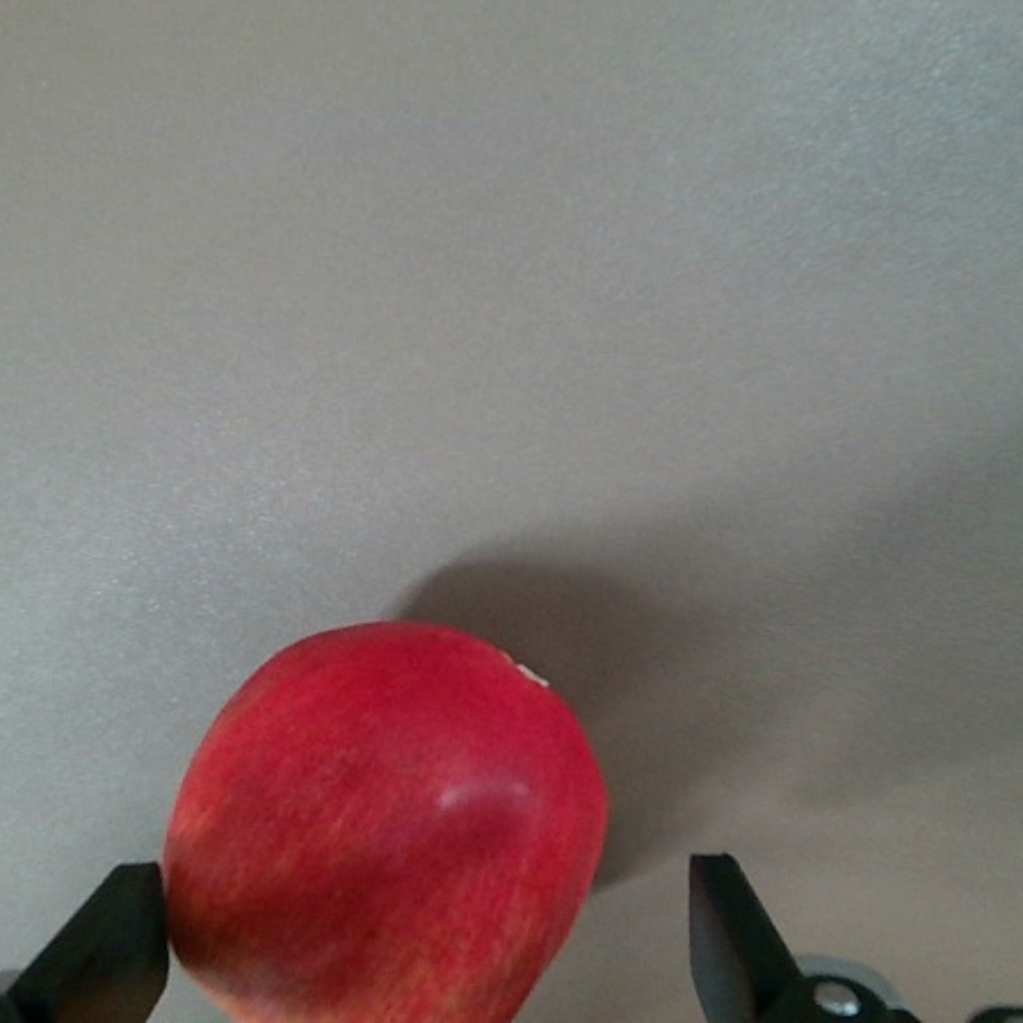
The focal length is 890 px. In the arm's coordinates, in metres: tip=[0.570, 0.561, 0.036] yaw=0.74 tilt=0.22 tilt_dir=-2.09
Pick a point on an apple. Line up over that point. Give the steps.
Apple: at (380, 846)
Spot straight below the gripper: (431, 873)
Error right in the image: about 0.002 m
Error up in the image: about 0.025 m
Image right, in the arm's axes = (cos(yaw), sin(yaw)) = (cos(0.74), sin(0.74)) = (0.738, 0.674)
Image up, in the arm's axes = (-sin(yaw), cos(yaw)) = (-0.674, 0.738)
Move = error right * image right + error up * image up = 0.002 * (0.738, 0.674) + 0.025 * (-0.674, 0.738) = (-0.015, 0.020) m
New position = tip + move = (0.570, 0.561) + (-0.015, 0.020) = (0.555, 0.581) m
Distance to move = sqrt((-0.015)^2 + 0.020^2) = 0.025 m
Lined up before the move (within 0.02 m)? 0.025 >= 0.02, so no
